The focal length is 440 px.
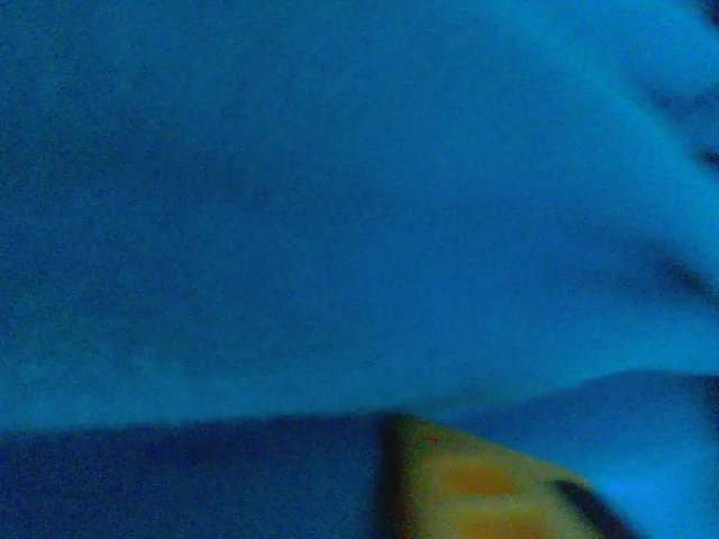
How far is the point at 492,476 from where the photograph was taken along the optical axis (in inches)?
2.75

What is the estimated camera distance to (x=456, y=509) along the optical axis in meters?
0.057

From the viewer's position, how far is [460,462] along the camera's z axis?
7.1 centimetres

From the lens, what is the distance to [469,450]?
72 mm

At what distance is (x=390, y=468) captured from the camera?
7.2cm

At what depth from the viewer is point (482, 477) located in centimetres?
7.1

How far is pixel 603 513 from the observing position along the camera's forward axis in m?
0.056
